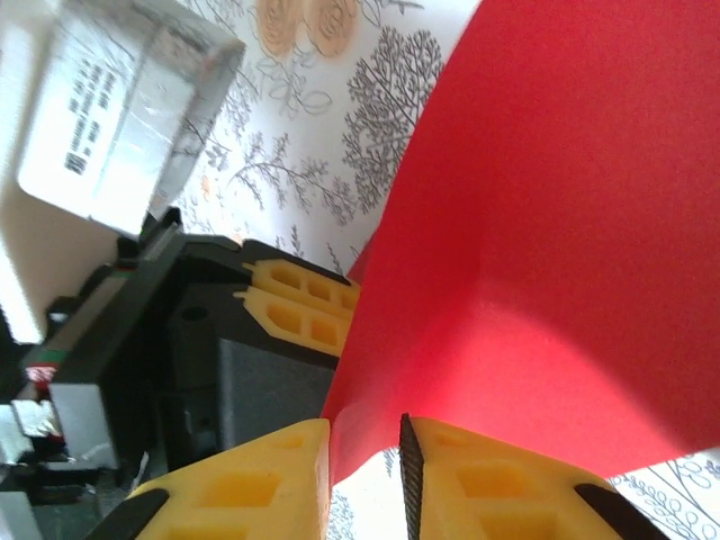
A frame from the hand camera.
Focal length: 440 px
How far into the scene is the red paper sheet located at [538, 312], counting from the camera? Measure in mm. 104
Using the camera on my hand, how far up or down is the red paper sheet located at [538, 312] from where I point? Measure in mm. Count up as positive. 18
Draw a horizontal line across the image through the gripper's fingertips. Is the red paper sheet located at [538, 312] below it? no
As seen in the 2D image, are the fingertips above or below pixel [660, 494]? above
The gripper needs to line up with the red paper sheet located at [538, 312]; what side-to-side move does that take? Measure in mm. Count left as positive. -41
